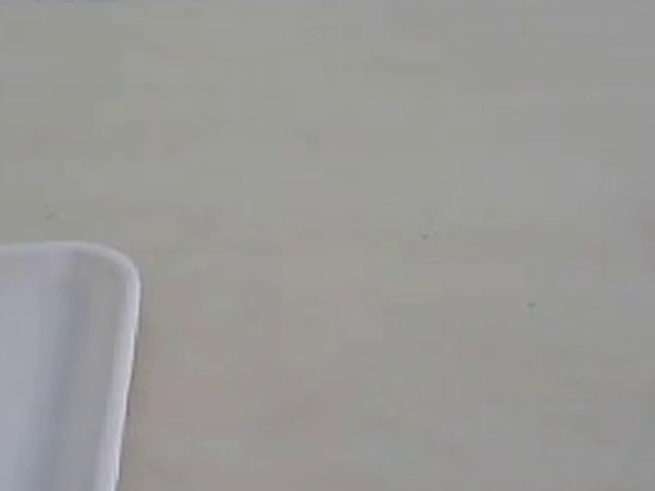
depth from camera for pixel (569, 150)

about 52.7 centimetres

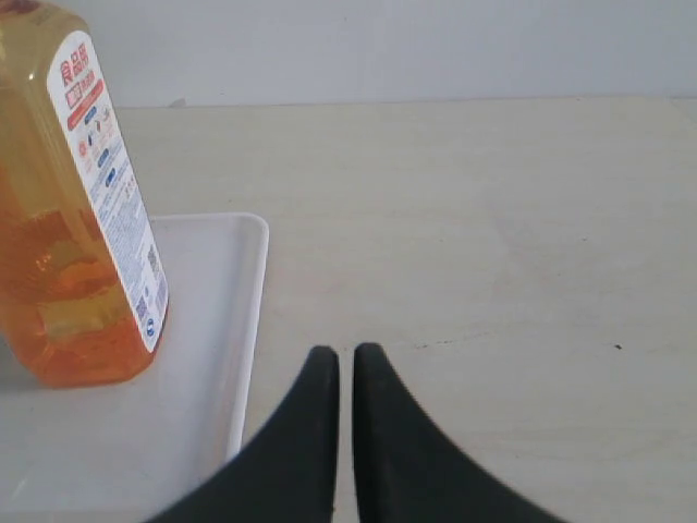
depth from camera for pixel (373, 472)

about 7.4 centimetres

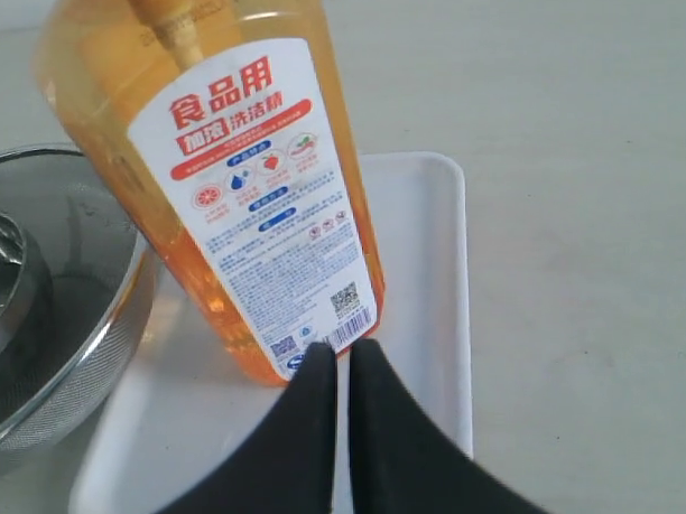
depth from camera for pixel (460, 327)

about 30.1 centimetres

